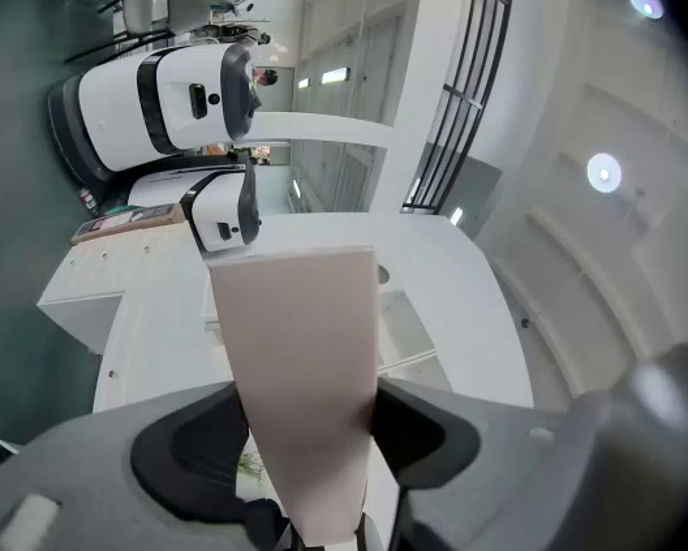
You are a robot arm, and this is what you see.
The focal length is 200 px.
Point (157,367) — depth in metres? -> 0.41 m.
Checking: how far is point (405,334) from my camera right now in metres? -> 1.22 m.
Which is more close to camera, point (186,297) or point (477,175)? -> Point (186,297).
